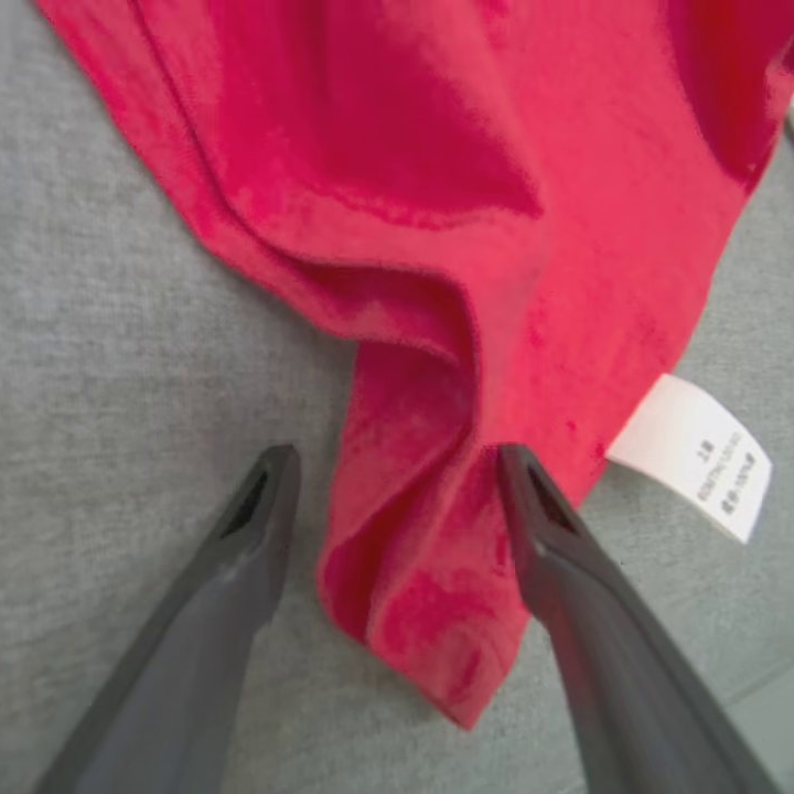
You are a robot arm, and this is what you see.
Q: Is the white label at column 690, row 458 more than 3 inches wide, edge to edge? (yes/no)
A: no
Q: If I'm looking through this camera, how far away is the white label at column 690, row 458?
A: Somewhere near 10.8 centimeters.
